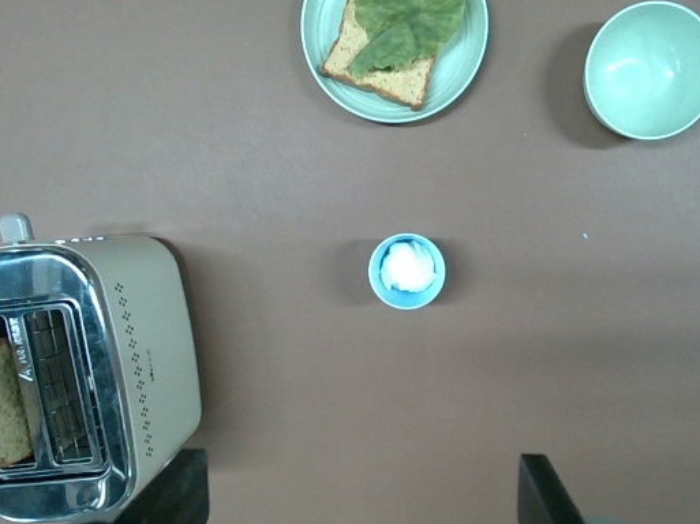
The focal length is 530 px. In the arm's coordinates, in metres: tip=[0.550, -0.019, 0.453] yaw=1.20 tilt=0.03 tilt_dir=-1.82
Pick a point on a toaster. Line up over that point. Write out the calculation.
Toaster: pixel (90, 311)
Going straight down, the gripper lands at: (398, 306)
Error right in the image ≈ -0.261 m
Error up in the image ≈ 0.015 m
Image right, in the arm's axes = (cos(yaw), sin(yaw)) = (cos(1.20), sin(1.20)) = (0.362, 0.932)
Image up, in the arm's axes = (-sin(yaw), cos(yaw)) = (-0.932, 0.362)
Move = error right × image right + error up × image up = -0.261 × (0.362, 0.932) + 0.015 × (-0.932, 0.362) = (-0.108, -0.238) m
Target = tip + move = (0.550, -0.019) + (-0.108, -0.238) = (0.442, -0.257) m
Length of the move = √((-0.108)² + (-0.238)²) = 0.261 m
Lined up already (within 0.02 m)? 0.261 ≥ 0.02, so no
